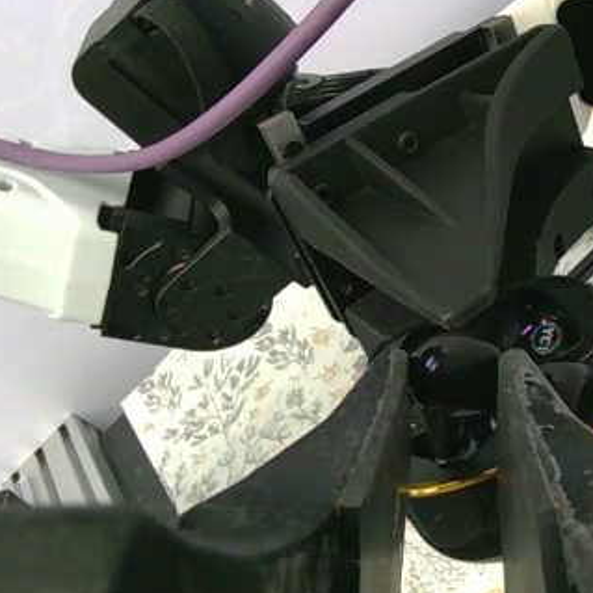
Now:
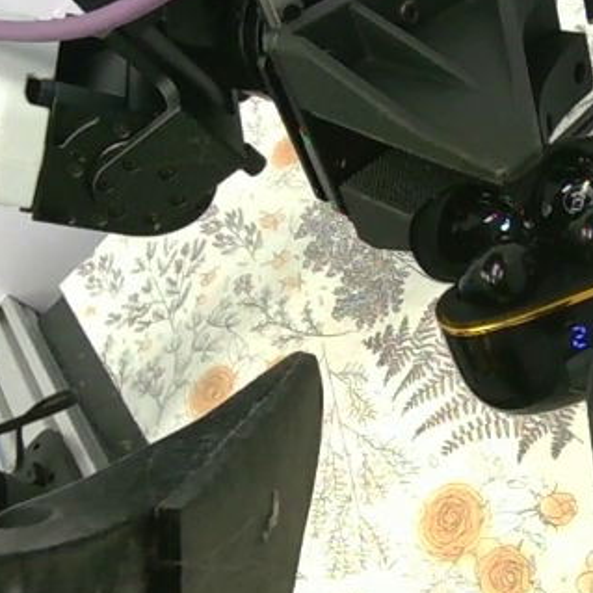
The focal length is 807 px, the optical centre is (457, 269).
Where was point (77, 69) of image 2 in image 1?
[148, 195]
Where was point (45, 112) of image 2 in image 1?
[114, 237]
